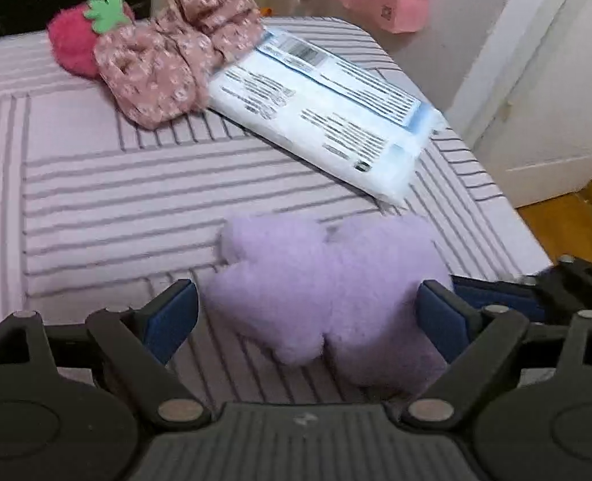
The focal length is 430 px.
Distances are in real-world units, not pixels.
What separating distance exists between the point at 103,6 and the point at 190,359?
214 millimetres

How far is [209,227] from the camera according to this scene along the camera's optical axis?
0.655ft

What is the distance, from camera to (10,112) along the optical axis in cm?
20.4

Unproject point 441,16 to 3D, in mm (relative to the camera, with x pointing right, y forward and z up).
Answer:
(275, 692, 415)

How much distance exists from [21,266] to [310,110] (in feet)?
0.563

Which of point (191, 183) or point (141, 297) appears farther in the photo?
point (191, 183)

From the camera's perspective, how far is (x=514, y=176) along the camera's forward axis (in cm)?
103.7

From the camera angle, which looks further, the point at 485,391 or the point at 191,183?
the point at 191,183

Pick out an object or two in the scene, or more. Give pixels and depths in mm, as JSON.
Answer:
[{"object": "white pack", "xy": [332, 114], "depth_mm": 236}, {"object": "purple plush", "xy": [332, 286], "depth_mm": 159}, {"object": "striped table", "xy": [80, 189], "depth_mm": 192}, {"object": "strawberry plush", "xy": [74, 34], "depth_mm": 208}, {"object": "floral scrunchie", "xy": [177, 63], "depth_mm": 213}]

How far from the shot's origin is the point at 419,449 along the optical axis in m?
0.053

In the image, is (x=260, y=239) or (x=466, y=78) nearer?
(x=260, y=239)

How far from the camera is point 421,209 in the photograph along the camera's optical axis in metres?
0.240

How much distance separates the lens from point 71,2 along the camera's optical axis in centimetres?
62.1

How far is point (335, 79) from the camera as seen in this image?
257mm

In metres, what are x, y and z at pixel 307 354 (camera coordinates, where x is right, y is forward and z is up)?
(0.004, 0.159, -0.043)

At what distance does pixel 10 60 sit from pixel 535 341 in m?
0.321

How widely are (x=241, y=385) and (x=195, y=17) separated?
205 millimetres

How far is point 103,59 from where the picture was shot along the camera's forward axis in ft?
0.650
